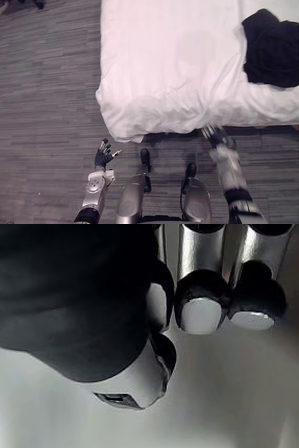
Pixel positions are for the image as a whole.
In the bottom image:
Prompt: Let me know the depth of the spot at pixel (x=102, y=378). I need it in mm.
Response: Close to 79mm.

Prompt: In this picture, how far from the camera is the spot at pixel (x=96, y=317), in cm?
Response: Its depth is about 6.6cm.

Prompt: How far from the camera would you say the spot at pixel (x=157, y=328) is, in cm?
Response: Roughly 9.0cm.

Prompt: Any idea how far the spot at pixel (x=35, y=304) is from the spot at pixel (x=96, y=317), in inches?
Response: My estimate is 0.5in.

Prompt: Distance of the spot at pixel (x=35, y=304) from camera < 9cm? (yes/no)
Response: yes

